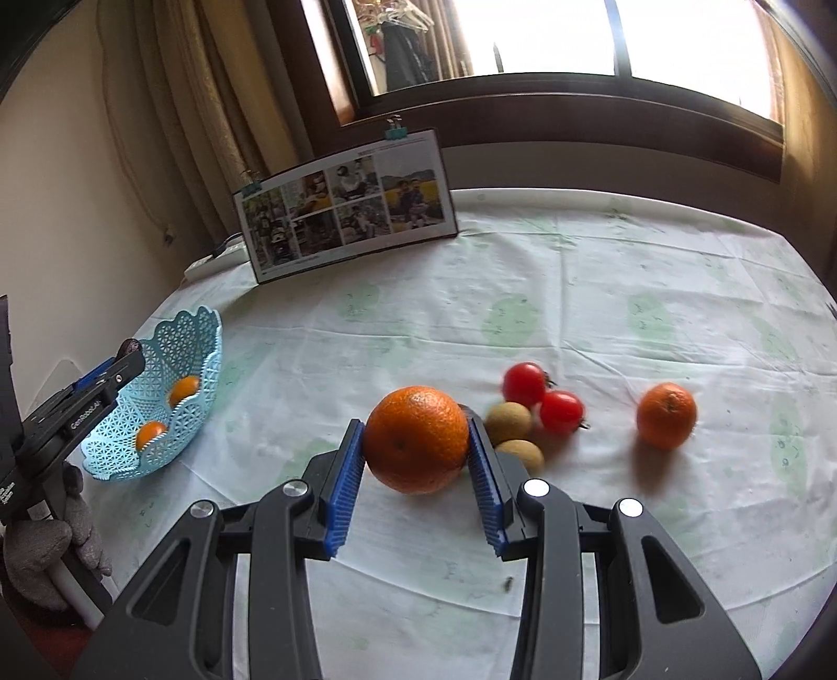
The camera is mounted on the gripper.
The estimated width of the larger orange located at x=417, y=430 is 37 mm.
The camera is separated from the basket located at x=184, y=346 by 310 mm.
